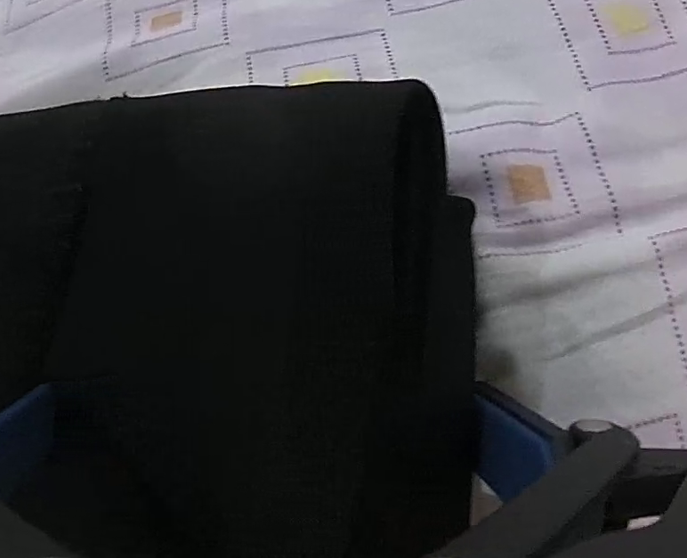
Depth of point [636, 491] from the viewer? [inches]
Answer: It's roughly 3.3 inches from the lens.
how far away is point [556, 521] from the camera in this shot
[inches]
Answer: 2.8 inches from the camera.
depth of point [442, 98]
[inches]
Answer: Roughly 6.7 inches.
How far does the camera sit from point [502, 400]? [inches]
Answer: It's 4.7 inches away.
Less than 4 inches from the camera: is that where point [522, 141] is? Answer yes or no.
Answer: No.
